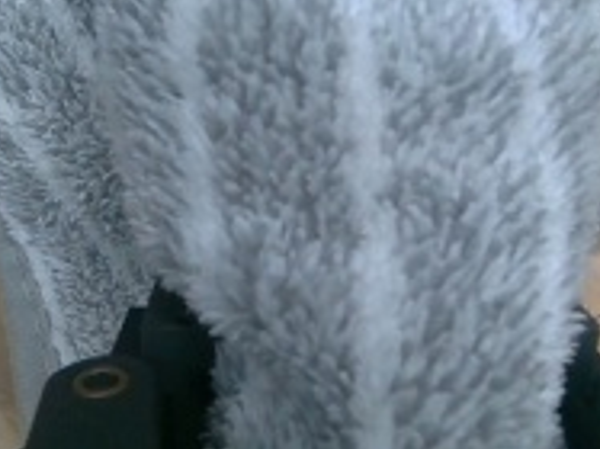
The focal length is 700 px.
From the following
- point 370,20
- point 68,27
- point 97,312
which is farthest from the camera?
point 97,312

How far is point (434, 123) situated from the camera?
70 mm

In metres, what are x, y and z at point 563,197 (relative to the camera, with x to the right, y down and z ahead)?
(0.027, -0.003, 0.073)

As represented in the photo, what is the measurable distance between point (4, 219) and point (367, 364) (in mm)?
75

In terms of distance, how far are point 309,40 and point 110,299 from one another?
0.209 ft

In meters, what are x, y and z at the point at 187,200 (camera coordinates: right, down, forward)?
(-0.012, -0.003, 0.075)

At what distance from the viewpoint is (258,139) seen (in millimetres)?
72

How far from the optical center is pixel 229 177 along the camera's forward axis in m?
0.074

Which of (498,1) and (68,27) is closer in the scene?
(498,1)

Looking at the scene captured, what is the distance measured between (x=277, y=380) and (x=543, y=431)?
28mm

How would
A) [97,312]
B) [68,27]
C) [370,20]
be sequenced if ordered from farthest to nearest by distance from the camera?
[97,312] → [68,27] → [370,20]

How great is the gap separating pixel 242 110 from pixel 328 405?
0.032 meters

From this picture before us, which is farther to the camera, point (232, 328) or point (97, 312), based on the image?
point (97, 312)

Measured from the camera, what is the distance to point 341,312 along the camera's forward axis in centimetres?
7.2

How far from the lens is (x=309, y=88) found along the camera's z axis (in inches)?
2.75

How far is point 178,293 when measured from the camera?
0.260ft

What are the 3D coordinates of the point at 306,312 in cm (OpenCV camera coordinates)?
(0.1, 0.9, 7.3)

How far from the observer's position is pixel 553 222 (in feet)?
0.239

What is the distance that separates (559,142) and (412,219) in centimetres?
1.7

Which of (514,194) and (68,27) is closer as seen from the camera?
(514,194)

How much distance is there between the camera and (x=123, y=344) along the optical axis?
0.084m

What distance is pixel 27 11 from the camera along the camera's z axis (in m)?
0.092
